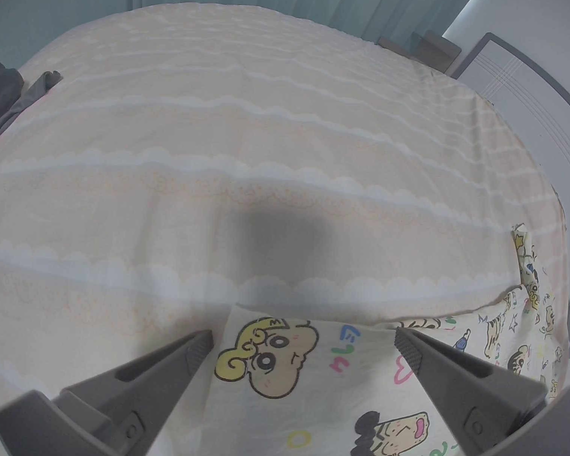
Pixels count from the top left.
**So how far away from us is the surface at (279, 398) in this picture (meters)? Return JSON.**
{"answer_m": 0.071}

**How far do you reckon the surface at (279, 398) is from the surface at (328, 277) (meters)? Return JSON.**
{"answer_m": 0.068}

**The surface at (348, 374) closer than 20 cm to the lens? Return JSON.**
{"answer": true}

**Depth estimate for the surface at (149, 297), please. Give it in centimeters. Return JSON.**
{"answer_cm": 8.0}

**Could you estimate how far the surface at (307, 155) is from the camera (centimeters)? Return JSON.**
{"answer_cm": 14.5}

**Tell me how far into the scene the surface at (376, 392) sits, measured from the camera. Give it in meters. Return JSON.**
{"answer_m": 0.078}

